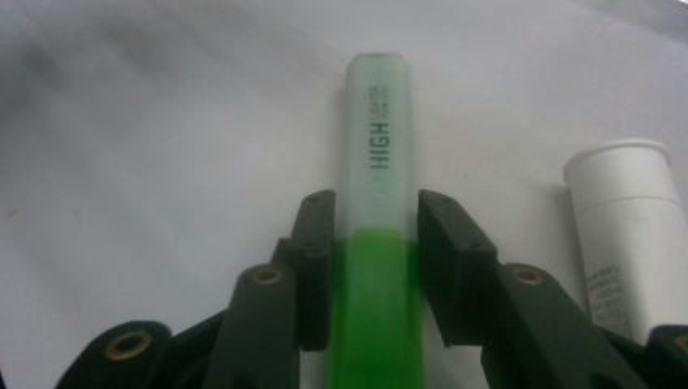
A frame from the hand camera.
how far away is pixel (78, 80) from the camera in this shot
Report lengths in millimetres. ~156 millimetres
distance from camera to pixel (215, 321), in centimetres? ~6.4 centimetres
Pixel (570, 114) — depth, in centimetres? ~13.7 centimetres
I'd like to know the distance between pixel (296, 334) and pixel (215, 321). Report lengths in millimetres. ~18 millimetres
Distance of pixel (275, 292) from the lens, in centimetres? ~6.1 centimetres
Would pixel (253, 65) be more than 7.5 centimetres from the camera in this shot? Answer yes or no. yes
